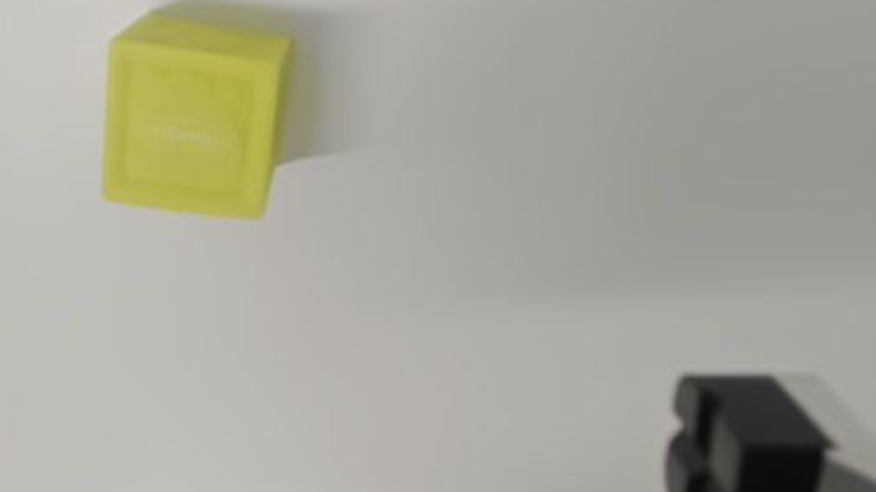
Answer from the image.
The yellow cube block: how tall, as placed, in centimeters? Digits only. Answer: 5.4
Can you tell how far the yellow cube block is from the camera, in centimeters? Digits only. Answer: 28.5
